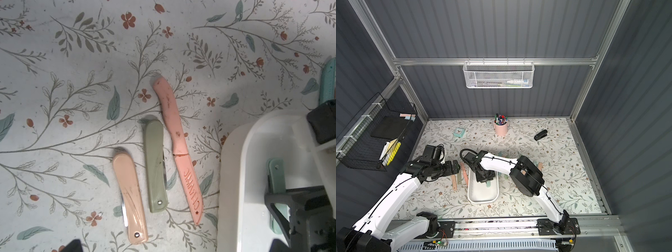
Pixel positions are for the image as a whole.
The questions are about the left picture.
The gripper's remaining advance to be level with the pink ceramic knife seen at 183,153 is 13.4 cm.
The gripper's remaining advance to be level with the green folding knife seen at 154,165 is 12.0 cm.
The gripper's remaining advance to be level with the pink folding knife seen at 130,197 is 9.9 cm.
